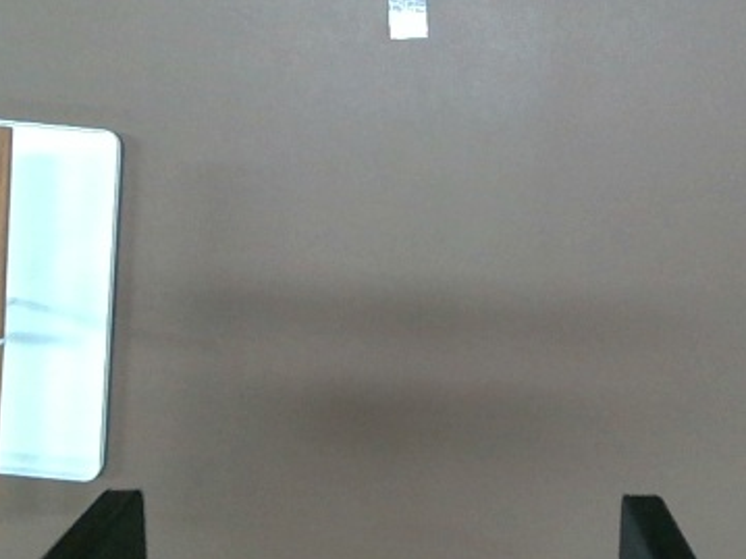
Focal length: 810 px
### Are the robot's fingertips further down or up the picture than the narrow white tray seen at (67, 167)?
Down

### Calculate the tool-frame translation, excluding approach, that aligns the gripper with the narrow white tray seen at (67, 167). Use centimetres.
Left 23.6cm; up 5.5cm

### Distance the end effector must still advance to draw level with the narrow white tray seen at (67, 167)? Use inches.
Approximately 14.8in

